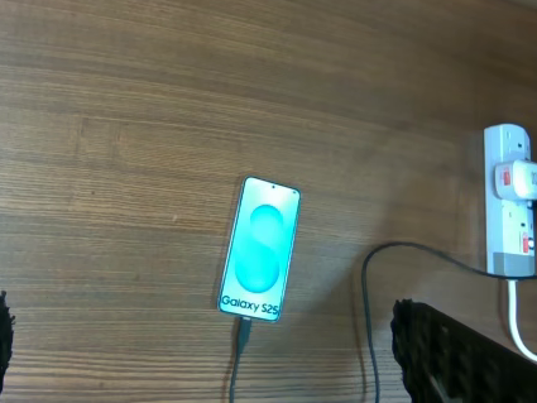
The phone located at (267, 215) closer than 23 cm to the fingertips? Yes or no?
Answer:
no
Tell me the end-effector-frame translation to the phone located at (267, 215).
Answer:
right: 6.1 cm, down: 16.2 cm, forward: 31.2 cm
